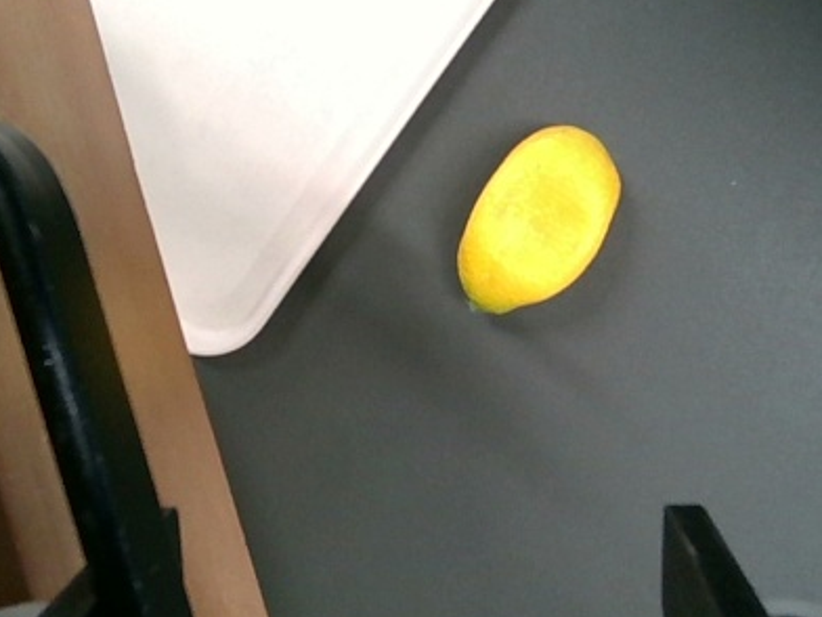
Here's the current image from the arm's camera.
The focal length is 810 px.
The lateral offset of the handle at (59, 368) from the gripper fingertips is 4.5 cm left.
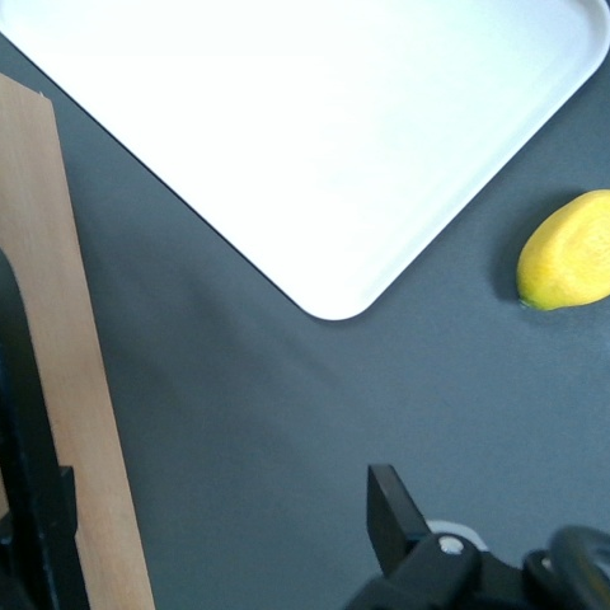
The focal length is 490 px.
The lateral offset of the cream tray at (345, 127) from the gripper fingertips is 7.6 cm right.
